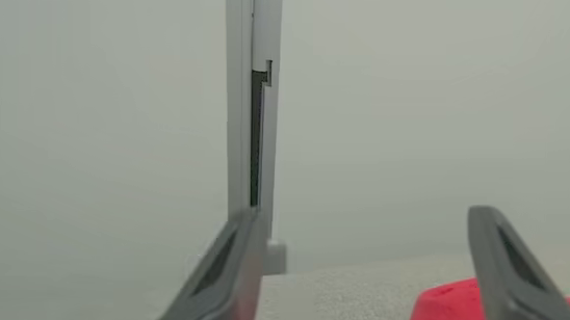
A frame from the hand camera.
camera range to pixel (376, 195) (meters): 0.793
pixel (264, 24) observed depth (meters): 0.679
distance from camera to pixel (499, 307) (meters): 0.078
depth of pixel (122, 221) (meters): 0.718
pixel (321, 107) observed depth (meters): 0.729
